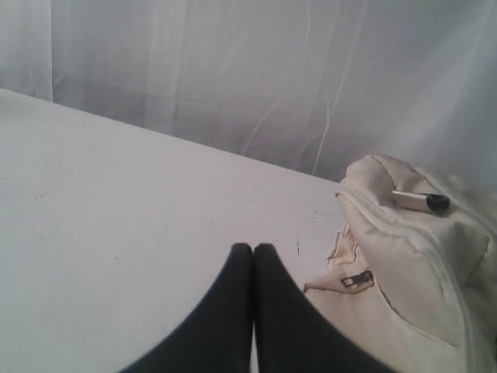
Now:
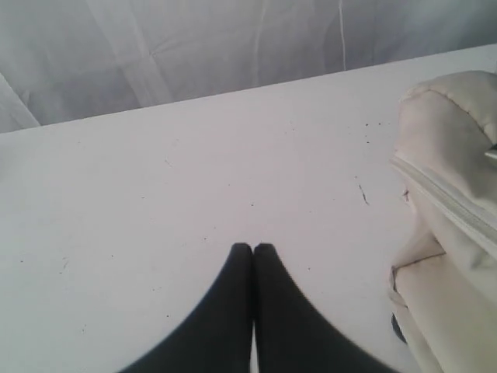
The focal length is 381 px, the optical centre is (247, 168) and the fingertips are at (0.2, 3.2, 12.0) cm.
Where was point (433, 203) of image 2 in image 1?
[355, 204]
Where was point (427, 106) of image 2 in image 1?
[369, 164]
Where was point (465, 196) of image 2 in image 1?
[374, 204]
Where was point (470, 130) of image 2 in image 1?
[389, 184]
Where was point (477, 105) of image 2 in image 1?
[396, 174]
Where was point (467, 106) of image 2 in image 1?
[391, 172]
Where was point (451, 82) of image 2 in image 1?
[387, 158]
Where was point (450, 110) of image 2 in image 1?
[381, 171]
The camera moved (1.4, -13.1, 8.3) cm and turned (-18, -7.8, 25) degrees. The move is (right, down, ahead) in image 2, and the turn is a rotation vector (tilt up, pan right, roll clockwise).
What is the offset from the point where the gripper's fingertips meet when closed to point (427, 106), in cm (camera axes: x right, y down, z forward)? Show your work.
Match in image 1: (369, 164)
Lens distortion: small
With the camera's turn undone = (369, 164) rotated by (18, 7.8, -25) degrees = (397, -33)
Disparity in y = -33 - 106 = -139 px
Pixels from centre = -33 - 168 = -201 px
Depth = (focal length · move down - pixels from centre · move ahead) / disparity = (381 · (-13.1) - (-201) · 8.3) / (-139) = (-4991.1 - (-1668.3)) / (-139) = -3322.8 / (-139) = 23.9 cm
Right of the camera = (x - centre x) · depth / focal length = (427 - 247) · 23.9 / 381 = 11.3 cm
Down from the camera = (y - centre y) · depth / focal length = (106 - 168) · 23.9 / 381 = -3.9 cm
Offset = (right, down, depth) - fingertips = (11.3, -3.9, 23.9) - (0.2, 3.2, 12.0) = (11.1, -7.1, 11.9) cm
Between the fingers? no
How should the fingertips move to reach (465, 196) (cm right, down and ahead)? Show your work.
Match in image 1: (374, 204)
Lens distortion: small
With the camera's turn undone = (374, 204) rotated by (18, 7.8, -25) degrees = (417, 9)
Disparity in y = 9 - 196 = -187 px
Pixels from centre = 9 - 168 = -159 px
Depth = (focal length · move down - pixels from centre · move ahead) / disparity = (381 · (-13.1) - (-159) · 8.3) / (-187) = (-4991.1 - (-1319.7)) / (-187) = -3671.4 / (-187) = 19.6 cm
Right of the camera = (x - centre x) · depth / focal length = (465 - 247) · 19.6 / 381 = 11.2 cm
Down from the camera = (y - centre y) · depth / focal length = (196 - 168) · 19.6 / 381 = 1.4 cm
Offset = (right, down, depth) - fingertips = (11.2, 1.4, 19.6) - (0.2, 3.2, 12.0) = (11.0, -1.8, 7.6) cm
Between the fingers? no
